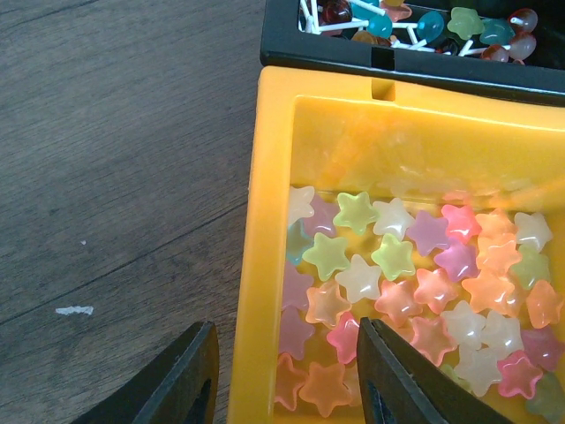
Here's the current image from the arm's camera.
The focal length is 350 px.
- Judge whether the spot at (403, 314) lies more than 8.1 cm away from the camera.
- Yes.
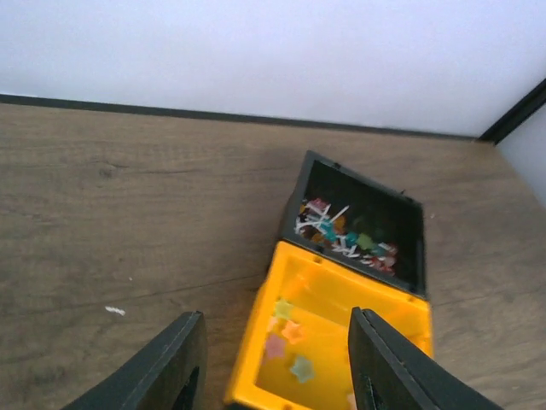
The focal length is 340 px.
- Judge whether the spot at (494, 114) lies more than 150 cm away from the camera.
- No.
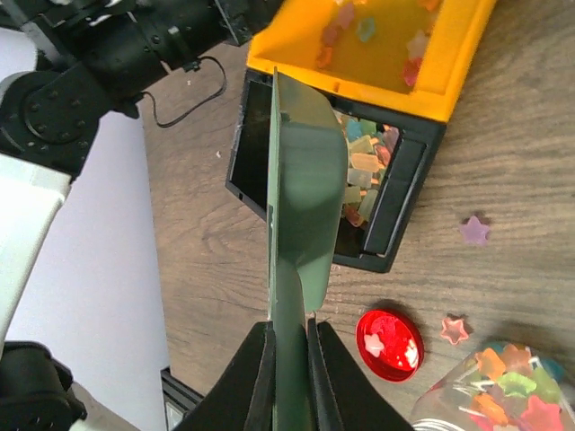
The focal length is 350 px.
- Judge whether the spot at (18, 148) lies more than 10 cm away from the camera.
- Yes.
